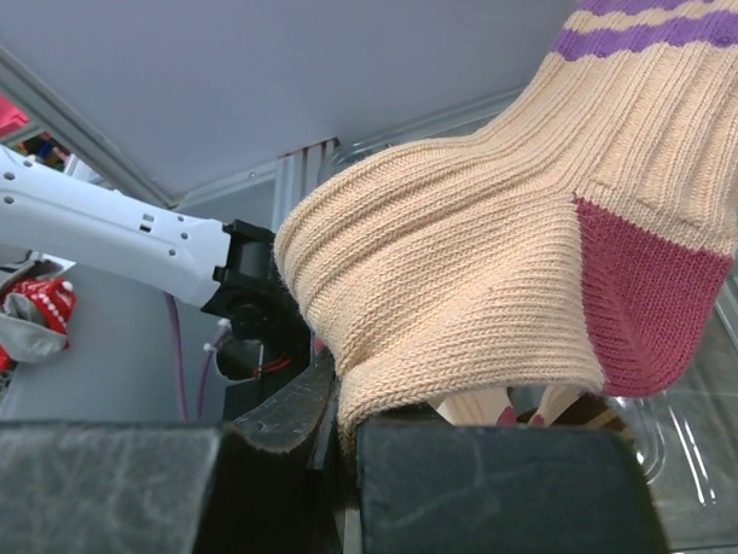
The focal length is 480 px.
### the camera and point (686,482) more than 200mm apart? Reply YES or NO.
YES

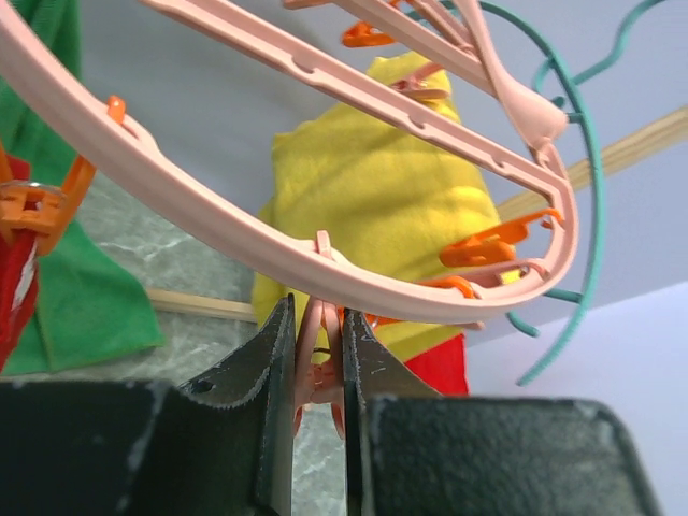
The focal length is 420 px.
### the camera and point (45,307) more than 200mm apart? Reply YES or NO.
YES

